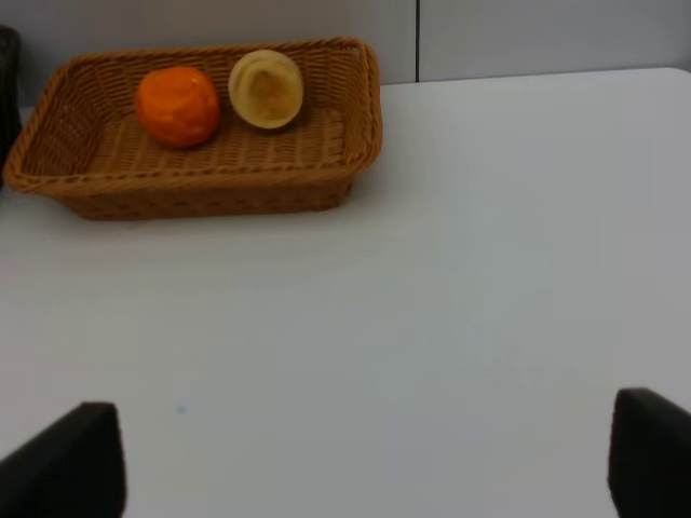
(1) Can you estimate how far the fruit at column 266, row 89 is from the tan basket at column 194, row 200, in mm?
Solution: 124 millimeters
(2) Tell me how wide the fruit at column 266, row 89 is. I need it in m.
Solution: 0.064 meters
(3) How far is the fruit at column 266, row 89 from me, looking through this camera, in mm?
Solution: 562 millimeters
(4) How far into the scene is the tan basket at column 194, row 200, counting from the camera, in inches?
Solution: 20.1 inches
